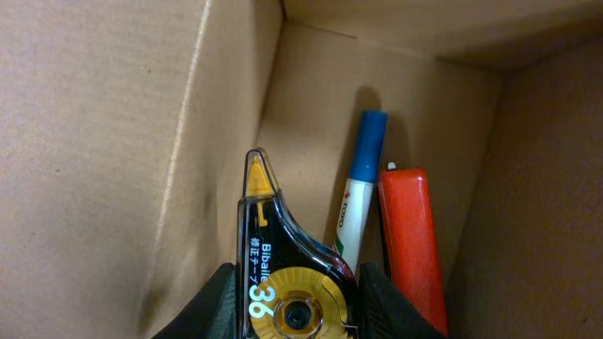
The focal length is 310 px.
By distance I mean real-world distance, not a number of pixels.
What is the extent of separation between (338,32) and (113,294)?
15.9 cm

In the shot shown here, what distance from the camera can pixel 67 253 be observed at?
89 mm

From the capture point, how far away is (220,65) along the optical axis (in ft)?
0.314

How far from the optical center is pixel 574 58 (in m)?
0.125

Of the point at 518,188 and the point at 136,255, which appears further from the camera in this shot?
the point at 518,188

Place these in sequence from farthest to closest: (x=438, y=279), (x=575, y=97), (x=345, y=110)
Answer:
1. (x=345, y=110)
2. (x=438, y=279)
3. (x=575, y=97)

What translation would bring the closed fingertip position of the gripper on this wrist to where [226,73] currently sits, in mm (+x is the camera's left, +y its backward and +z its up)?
(24, -7, 66)

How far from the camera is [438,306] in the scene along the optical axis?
5.60 inches

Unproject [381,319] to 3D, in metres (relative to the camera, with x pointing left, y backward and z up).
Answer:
(-0.018, -0.068, -0.033)

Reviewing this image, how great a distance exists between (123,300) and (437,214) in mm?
157

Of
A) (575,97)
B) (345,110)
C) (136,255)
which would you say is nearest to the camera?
(136,255)

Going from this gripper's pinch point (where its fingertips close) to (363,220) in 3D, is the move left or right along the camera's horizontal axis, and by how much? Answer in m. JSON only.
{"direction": "right", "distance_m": 0.033}

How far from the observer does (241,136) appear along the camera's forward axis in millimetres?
141

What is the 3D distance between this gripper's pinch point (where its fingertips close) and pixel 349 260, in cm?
7.2

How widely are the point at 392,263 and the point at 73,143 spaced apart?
0.136 meters

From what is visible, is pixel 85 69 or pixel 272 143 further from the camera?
pixel 272 143

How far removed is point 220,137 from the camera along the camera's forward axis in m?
0.113

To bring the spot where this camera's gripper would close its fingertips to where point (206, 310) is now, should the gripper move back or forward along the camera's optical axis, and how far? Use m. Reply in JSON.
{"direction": "back", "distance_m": 0.030}

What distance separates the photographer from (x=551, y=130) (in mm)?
128

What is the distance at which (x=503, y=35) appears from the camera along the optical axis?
0.130 meters

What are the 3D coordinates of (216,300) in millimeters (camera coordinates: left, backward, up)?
(20, -69, -30)

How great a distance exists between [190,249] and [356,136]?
0.353 feet

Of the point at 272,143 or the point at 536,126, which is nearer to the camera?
the point at 536,126

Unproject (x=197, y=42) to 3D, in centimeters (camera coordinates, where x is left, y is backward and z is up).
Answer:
(2.7, -7.9, 3.3)

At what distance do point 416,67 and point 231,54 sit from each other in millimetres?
113

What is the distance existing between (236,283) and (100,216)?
0.143 feet

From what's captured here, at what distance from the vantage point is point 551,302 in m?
0.107
